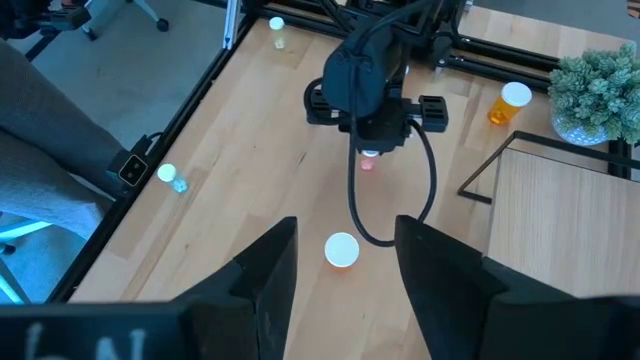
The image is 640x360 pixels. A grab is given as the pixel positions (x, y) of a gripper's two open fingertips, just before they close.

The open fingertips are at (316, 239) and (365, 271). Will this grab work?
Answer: Yes

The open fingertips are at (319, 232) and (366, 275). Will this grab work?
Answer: Yes

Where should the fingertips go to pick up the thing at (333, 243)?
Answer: [[318, 251], [364, 257]]

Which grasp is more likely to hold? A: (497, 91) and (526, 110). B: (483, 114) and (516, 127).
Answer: A

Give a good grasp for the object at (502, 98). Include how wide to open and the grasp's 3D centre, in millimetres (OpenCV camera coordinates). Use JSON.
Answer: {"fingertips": [[490, 94], [525, 114]], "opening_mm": 65, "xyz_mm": [325, -128, 550]}

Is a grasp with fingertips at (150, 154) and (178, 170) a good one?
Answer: No

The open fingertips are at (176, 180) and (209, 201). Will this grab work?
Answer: No

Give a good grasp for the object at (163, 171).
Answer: [[163, 189], [185, 169]]

